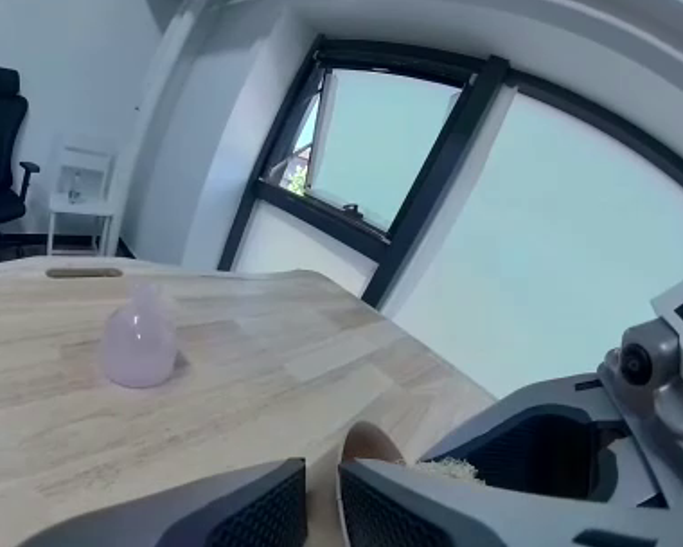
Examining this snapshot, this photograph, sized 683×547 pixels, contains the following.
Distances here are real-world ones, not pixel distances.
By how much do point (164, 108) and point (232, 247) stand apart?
3.752 feet

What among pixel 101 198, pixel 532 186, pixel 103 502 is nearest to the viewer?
pixel 103 502

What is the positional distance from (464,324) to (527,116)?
85.7cm

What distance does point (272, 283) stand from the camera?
636 mm

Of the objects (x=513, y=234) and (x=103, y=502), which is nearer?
(x=103, y=502)

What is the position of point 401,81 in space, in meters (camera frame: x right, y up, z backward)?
(0.290, 0.927, -1.214)

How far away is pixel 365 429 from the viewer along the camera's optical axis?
0.433 feet

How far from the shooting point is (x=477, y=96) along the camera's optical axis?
932mm

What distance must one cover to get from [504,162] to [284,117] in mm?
1090

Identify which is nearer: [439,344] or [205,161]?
[439,344]

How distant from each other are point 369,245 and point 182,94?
156.2 cm

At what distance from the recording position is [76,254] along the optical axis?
144.2 centimetres

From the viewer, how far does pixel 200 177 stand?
50.98 inches

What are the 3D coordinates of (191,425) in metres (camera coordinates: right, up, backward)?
(-0.136, -0.132, -0.198)

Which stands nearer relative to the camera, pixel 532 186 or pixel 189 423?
pixel 189 423

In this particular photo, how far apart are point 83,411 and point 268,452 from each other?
171 millimetres

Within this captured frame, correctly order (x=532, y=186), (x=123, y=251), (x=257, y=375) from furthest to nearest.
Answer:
(x=123, y=251)
(x=532, y=186)
(x=257, y=375)

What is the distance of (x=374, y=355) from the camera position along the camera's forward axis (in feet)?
1.717

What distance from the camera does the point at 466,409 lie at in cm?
48.6

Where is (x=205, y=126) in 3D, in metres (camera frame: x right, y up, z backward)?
(-0.693, 0.800, -1.305)

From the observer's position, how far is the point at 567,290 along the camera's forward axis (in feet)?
2.721

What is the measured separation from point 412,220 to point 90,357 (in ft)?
3.334

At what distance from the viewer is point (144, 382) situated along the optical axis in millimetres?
207
